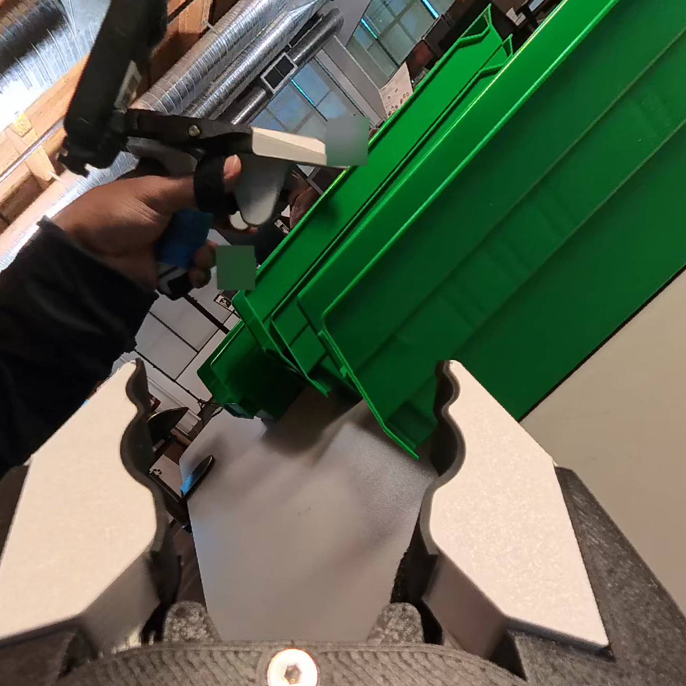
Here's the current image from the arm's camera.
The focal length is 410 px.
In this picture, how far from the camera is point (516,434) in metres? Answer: Roughly 0.101 m
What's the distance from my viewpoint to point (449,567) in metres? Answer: Roughly 0.066 m
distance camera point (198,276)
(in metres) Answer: Roughly 0.325 m
